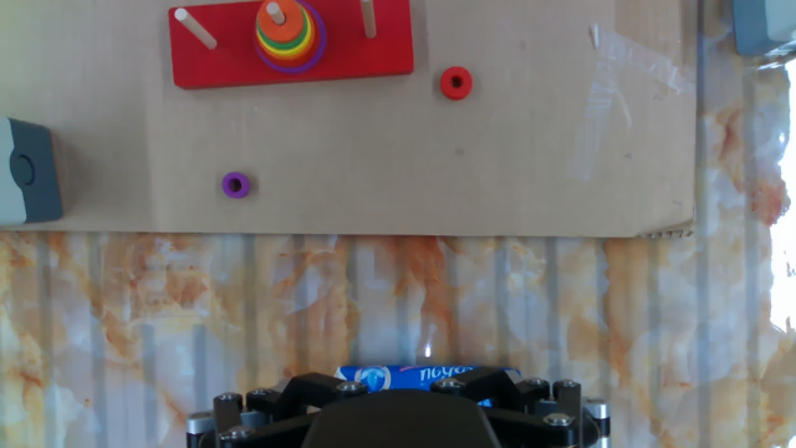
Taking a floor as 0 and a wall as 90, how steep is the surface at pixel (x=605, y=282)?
Approx. 0 deg
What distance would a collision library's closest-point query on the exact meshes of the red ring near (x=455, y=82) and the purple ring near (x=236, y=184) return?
Approx. 162 millimetres
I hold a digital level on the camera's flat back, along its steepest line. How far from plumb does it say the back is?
Approx. 87 deg
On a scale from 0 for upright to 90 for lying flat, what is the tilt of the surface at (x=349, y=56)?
Approx. 89 deg
